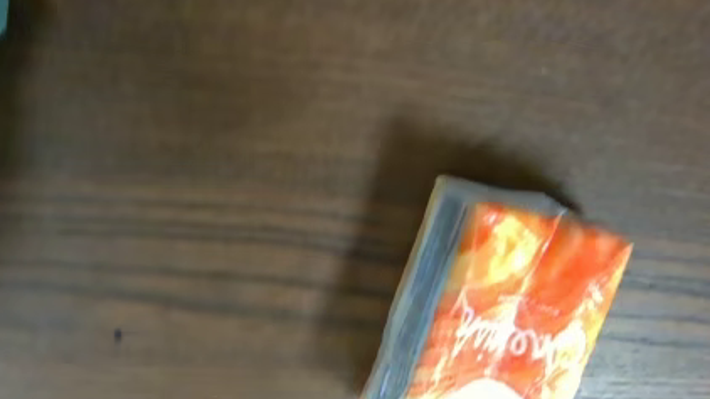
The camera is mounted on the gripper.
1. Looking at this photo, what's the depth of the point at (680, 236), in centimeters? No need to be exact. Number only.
17
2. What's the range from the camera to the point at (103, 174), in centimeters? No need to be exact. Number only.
14
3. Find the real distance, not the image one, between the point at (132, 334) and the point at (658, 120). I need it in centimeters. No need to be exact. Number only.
16
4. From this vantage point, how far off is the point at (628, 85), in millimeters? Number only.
152
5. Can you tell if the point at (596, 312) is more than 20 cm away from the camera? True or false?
False.
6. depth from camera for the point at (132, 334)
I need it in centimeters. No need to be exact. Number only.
15
